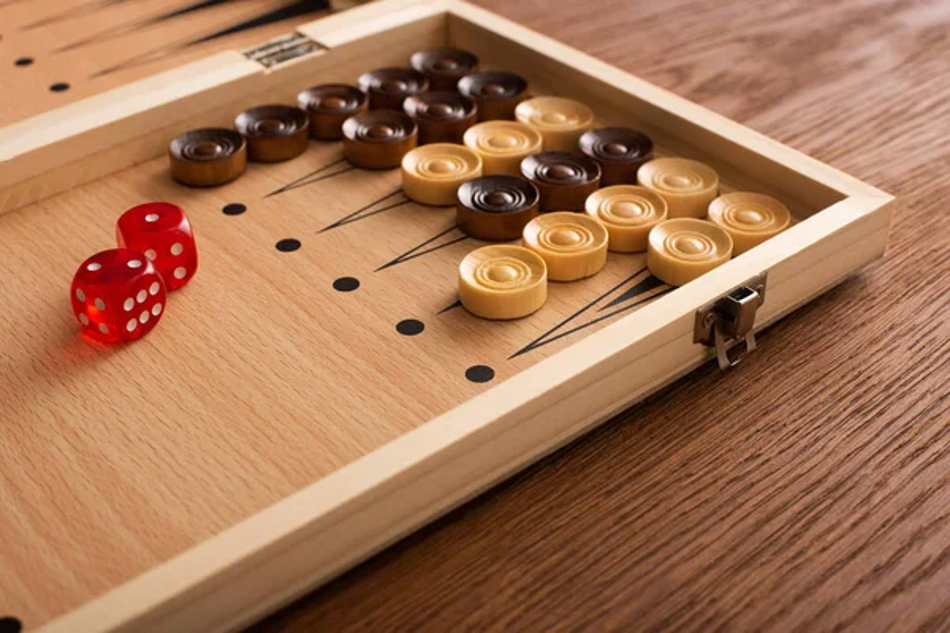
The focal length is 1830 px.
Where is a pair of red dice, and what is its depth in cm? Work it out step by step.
Location: (135, 274)
Edges: (89, 336), (182, 211)
Apparent span = sqrt((182 - 89)**2 + (336 - 211)**2) = 156 px
Actual span ~ 3.2 cm
Depth = focal length * actual span / apparent span = 1830 * 3.2 / 156 = 37.5 cm
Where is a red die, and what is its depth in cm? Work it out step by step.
Location: (117, 296)
Edges: (105, 342), (130, 250)
Apparent span = sqrt((130 - 105)**2 + (342 - 250)**2) = 95 px
Actual span ~ 1.9 cm
Depth = focal length * actual span / apparent span = 1830 * 1.9 / 95 = 36.6 cm
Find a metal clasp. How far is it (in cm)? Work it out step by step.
Location: (732, 322)
Edges: (719, 367), (762, 272)
Apparent span = sqrt((762 - 719)**2 + (367 - 272)**2) = 104 px
Actual span ~ 2.1 cm
Depth = focal length * actual span / apparent span = 1830 * 2.1 / 104 = 37.0 cm
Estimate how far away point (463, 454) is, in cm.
33.8
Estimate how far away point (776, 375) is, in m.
0.379
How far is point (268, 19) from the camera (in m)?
0.510
